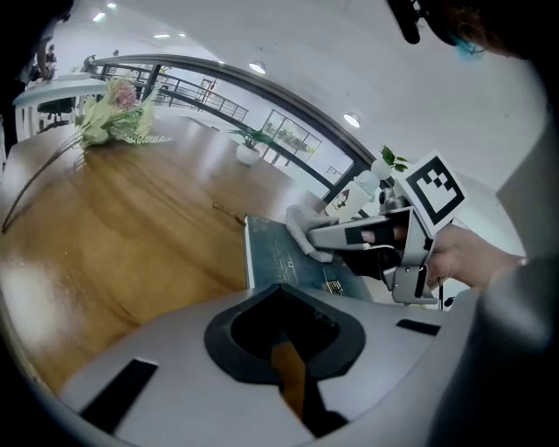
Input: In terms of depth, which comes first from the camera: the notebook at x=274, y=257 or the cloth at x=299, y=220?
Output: the notebook
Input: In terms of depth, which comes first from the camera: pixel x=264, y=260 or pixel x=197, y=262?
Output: pixel x=197, y=262
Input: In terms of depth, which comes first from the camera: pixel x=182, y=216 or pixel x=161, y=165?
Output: pixel x=182, y=216
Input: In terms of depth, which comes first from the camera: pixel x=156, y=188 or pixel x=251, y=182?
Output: pixel x=156, y=188
